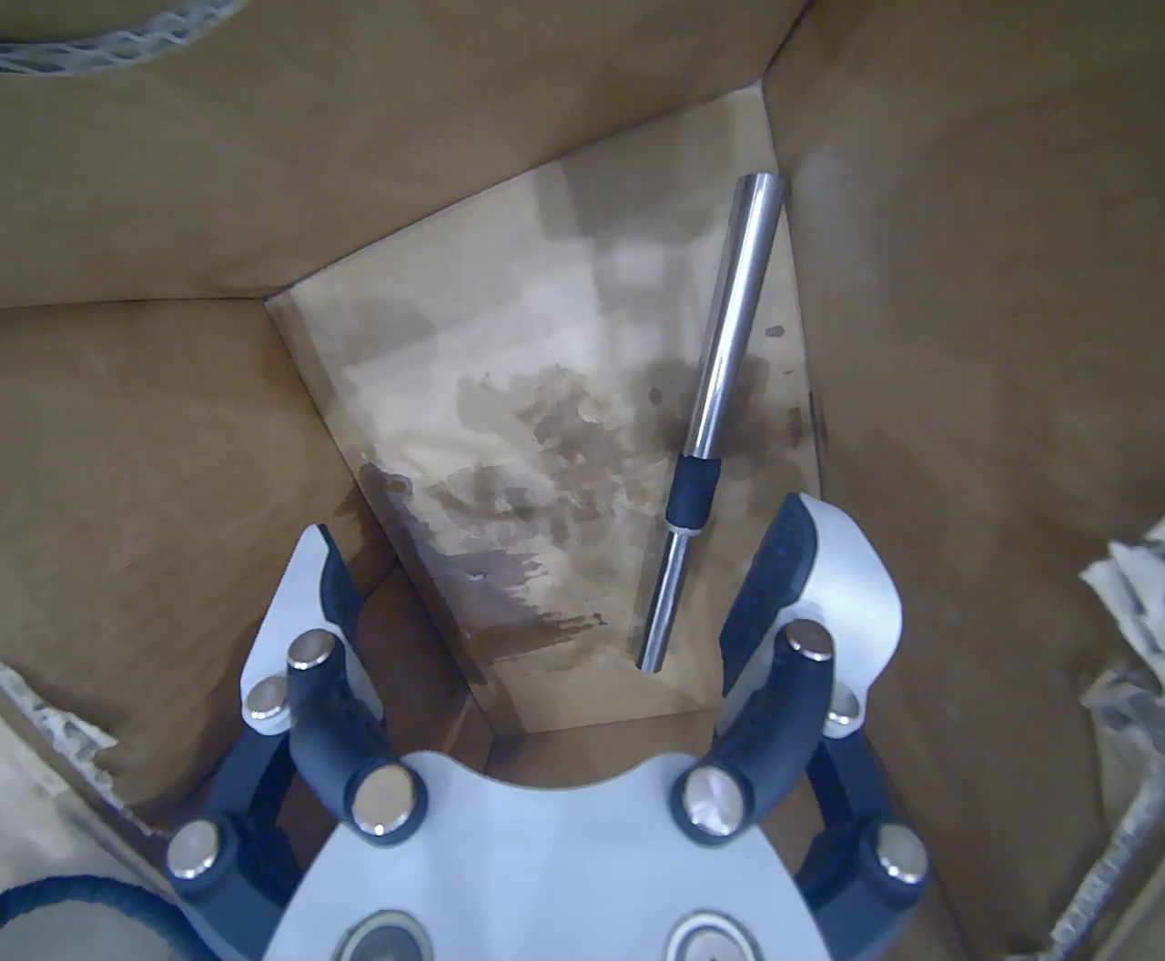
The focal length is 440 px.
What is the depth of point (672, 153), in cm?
15.6
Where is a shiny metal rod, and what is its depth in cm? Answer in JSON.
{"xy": [728, 347], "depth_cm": 16.5}
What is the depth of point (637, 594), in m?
0.239
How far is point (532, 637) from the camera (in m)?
0.256
